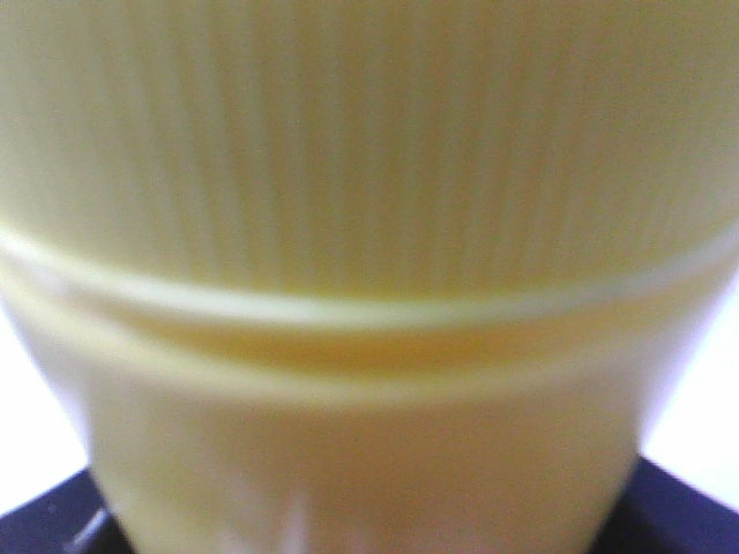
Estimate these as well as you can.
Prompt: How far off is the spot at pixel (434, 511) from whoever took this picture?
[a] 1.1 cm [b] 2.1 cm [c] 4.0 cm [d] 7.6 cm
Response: d

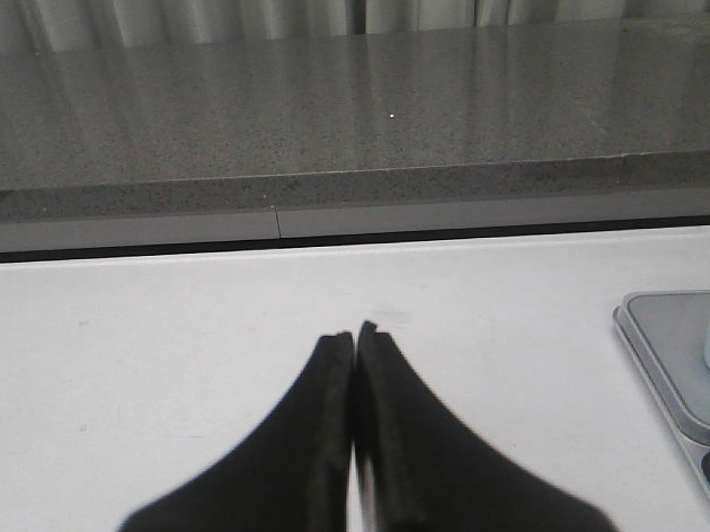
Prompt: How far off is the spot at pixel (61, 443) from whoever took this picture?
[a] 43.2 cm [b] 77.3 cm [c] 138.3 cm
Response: a

